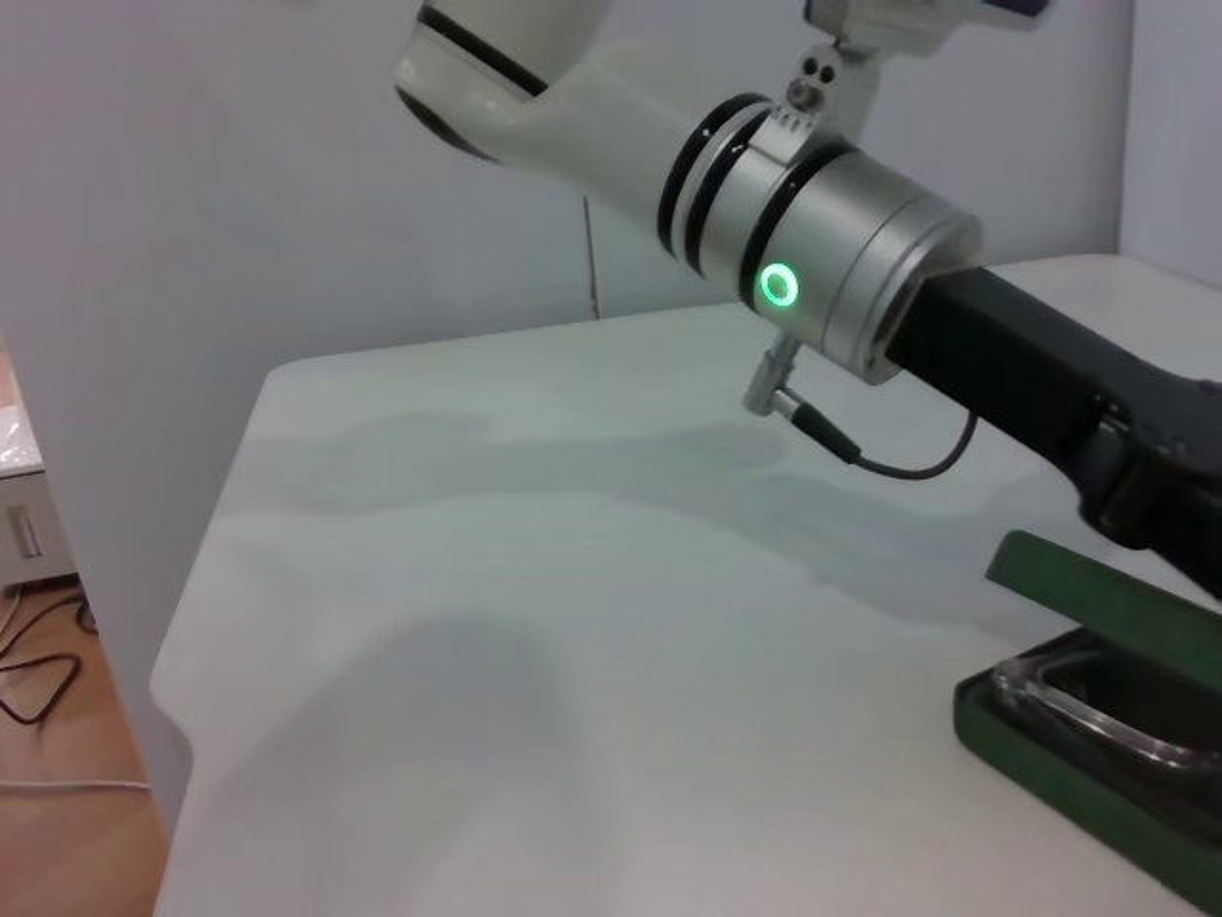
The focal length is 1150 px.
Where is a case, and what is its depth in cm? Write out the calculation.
Pixel: (1070, 763)
Endpoints: (1071, 819), (1169, 595)
Span in the image = √((1169 − 1071)² + (819 − 595)²) = 244 px
Actual span ≈ 6.8 cm
Depth = focal length × actual span ÷ span in the image = 1150 × 6.8 ÷ 244 = 32.0 cm
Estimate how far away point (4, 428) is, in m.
2.513
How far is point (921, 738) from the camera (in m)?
0.343
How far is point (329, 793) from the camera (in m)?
0.352
